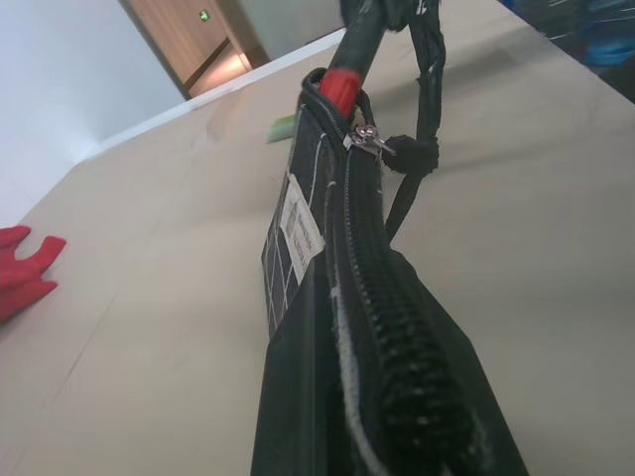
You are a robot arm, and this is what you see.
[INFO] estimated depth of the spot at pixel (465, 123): 0.293 meters
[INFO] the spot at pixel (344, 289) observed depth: 0.069 meters
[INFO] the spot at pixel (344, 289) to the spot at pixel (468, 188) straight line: 0.193 meters
